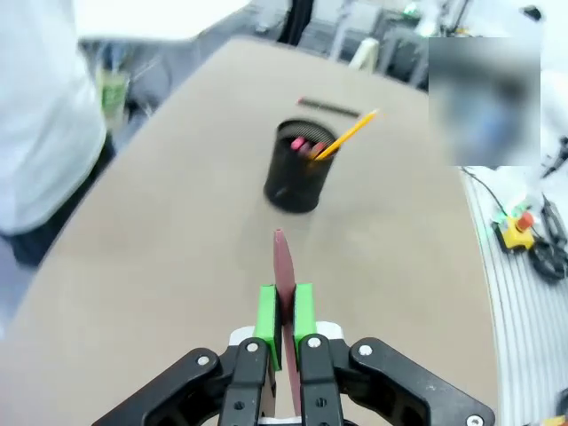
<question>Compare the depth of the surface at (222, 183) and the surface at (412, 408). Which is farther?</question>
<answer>surface at (222, 183)</answer>
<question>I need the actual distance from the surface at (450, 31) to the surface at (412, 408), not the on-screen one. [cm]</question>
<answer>318.2</answer>
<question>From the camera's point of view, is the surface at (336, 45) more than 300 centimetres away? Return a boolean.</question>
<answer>false</answer>
